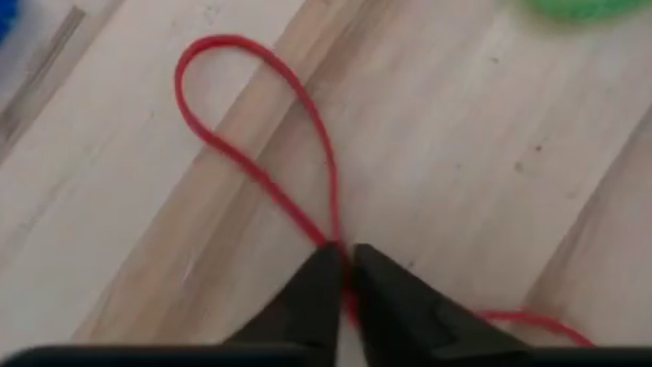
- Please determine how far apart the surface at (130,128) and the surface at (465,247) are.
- 9.2 cm.
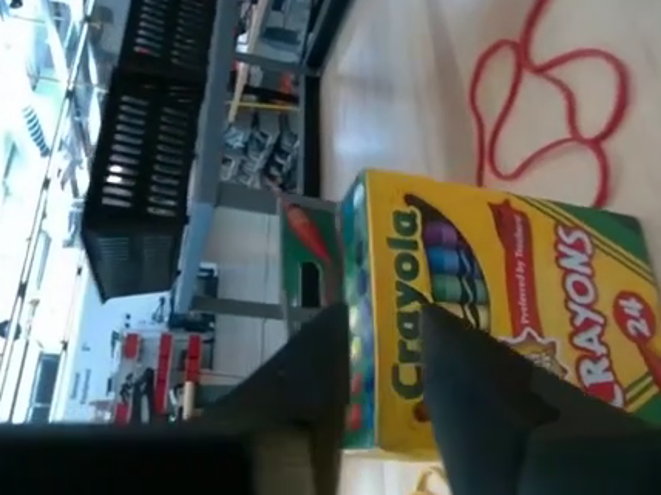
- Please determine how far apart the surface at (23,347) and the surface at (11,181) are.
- 111.2 cm.
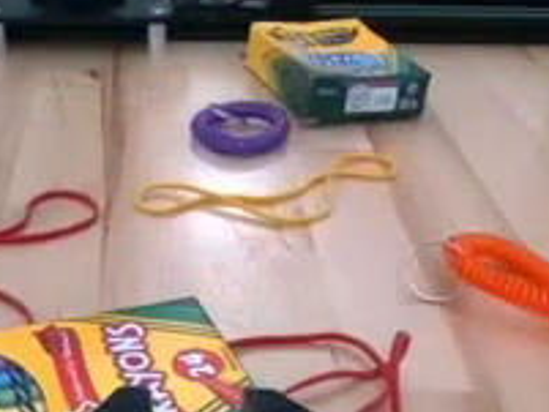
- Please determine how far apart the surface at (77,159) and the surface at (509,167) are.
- 21.8 cm.
